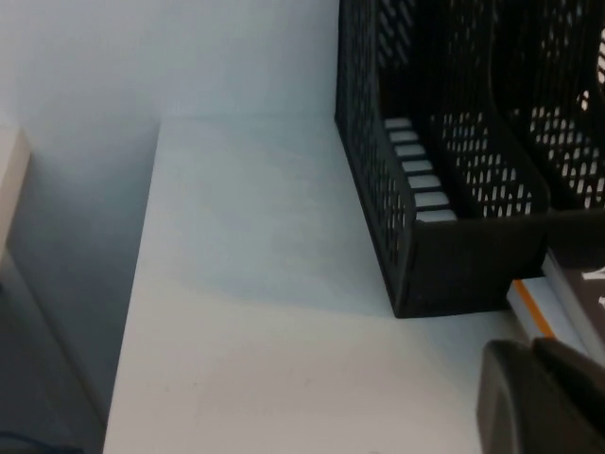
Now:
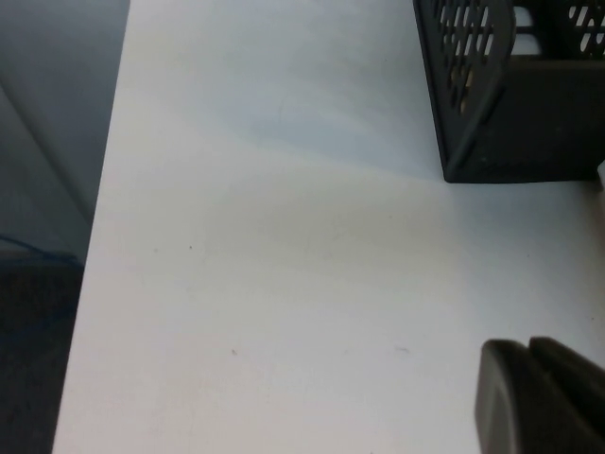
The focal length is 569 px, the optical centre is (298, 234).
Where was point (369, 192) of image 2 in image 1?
[337, 332]
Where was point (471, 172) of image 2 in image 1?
[413, 309]
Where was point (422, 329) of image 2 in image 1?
[389, 435]
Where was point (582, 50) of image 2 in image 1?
[485, 216]
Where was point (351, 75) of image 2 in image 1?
[316, 248]
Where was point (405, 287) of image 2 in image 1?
[372, 402]
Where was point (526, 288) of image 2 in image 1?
[469, 396]
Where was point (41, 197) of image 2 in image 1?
[55, 389]
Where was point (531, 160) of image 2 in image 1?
[455, 295]
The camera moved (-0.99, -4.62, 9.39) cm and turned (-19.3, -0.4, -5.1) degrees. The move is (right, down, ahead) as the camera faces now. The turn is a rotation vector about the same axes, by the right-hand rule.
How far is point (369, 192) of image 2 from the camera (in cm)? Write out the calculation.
In image 1: (337, 332)
Lens distortion: small
With the camera's turn undone = (337, 332) rotated by (19.3, 0.4, 5.1) degrees = (341, 142)
Disparity in y = 142 - 192 = -50 px
Pixels from centre = 142 - 234 = -92 px
Depth = (focal length * move down - pixels from centre * move ahead) / disparity = (569 * (-4.62) - (-92) * 9.39) / (-50) = (-2628.78 - (-863.88)) / (-50) = -1764.9 / (-50) = 35.3 cm
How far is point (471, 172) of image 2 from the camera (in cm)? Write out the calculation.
In image 1: (413, 309)
Lens distortion: small
With the camera's turn undone = (413, 309) rotated by (19.3, 0.4, 5.1) degrees = (420, 126)
Disparity in x = 420 - 471 = -51 px
Pixels from centre = 420 - 298 = 122 px
Depth = (focal length * move right - pixels from centre * move ahead) / disparity = (569 * (-0.99) - 122 * 9.39) / (-51) = (-563.31 - 1145.58) / (-51) = -1708.89 / (-51) = 33.5 cm
